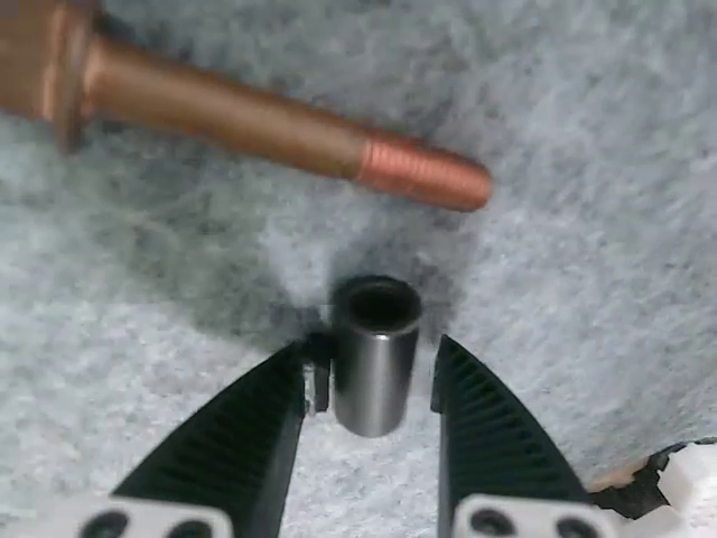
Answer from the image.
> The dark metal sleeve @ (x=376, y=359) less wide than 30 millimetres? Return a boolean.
True
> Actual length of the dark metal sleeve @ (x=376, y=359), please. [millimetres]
close to 36 millimetres
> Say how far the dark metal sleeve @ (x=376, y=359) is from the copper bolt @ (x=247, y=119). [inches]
I get 2 inches.
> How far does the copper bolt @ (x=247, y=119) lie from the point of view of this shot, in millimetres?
About 76 millimetres from the camera.
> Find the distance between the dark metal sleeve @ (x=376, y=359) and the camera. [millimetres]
Looks like 98 millimetres.
